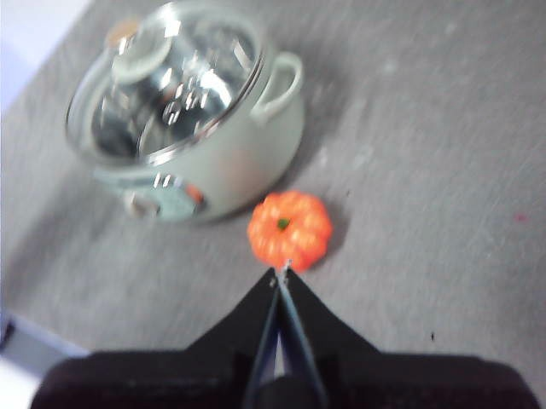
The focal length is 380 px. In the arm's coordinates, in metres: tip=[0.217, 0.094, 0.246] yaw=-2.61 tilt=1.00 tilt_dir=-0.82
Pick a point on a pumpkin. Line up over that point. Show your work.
Pumpkin: pixel (290, 231)
Where the gripper would land: (367, 385)
Offset right in the picture: about -0.048 m
Offset up in the picture: about 0.125 m
Picture right, in the arm's axes = (cos(yaw), sin(yaw)) = (cos(-2.61), sin(-2.61)) = (-0.862, -0.507)
Picture up, in the arm's axes = (-sin(yaw), cos(yaw)) = (0.507, -0.862)
Move = offset right * picture right + offset up * picture up = -0.048 * (-0.862, -0.507) + 0.125 * (0.507, -0.862) = (0.105, -0.083) m
New position = tip + move = (0.217, 0.094) + (0.105, -0.083) = (0.322, 0.011) m
Length of the move = sqrt(0.105^2 + (-0.083)^2) = 0.134 m
Lined up already (within 0.02 m)? 0.134 >= 0.02, so no
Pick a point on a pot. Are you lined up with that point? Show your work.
Pot: pixel (231, 166)
Where the gripper would land: (367, 385)
Offset right in the picture: about -0.098 m
Offset up in the picture: about 0.185 m
Picture right, in the arm's axes = (cos(yaw), sin(yaw)) = (cos(-2.61), sin(-2.61)) = (-0.862, -0.507)
Picture up, in the arm's axes = (-sin(yaw), cos(yaw)) = (0.507, -0.862)
Move = offset right * picture right + offset up * picture up = -0.098 * (-0.862, -0.507) + 0.185 * (0.507, -0.862) = (0.178, -0.110) m
New position = tip + move = (0.217, 0.094) + (0.178, -0.110) = (0.395, -0.016) m
Length of the move = sqrt(0.178^2 + (-0.110)^2) = 0.209 m
Lined up (within 0.02 m)? 0.209 >= 0.02, so no
